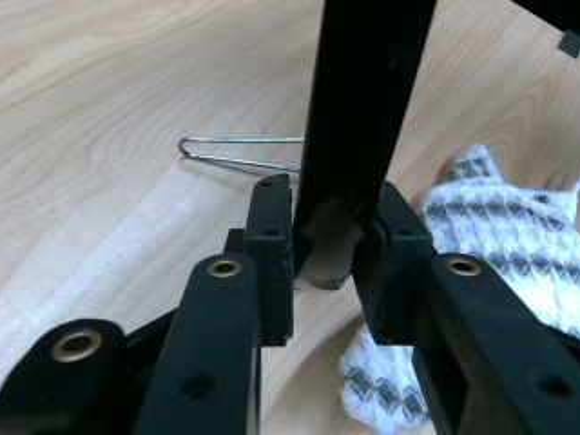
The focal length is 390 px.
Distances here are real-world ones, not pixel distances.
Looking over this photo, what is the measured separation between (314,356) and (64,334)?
124 mm

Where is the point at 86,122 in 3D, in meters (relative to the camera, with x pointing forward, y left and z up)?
(0.205, 0.106, 0.050)

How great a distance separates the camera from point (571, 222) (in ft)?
0.727

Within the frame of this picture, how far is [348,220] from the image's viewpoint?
8.8 centimetres

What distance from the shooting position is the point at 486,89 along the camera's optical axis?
30.6 centimetres

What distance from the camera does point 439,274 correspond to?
0.073m

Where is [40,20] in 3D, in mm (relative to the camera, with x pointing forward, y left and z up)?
(237, 150, 119)

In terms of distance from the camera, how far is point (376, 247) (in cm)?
8.6

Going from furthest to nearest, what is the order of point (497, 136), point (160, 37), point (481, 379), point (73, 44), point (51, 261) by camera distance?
point (497, 136) → point (160, 37) → point (73, 44) → point (51, 261) → point (481, 379)

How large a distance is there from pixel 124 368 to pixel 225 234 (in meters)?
0.131

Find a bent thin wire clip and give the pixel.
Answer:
(240, 153)

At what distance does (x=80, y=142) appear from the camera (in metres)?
0.198

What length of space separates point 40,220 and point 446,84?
0.280 metres

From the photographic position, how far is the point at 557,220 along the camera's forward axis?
0.669ft

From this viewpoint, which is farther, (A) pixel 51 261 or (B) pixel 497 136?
(B) pixel 497 136

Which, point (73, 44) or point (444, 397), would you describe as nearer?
point (444, 397)

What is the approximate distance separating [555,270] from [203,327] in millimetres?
169

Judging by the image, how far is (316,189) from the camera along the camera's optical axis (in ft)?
0.273
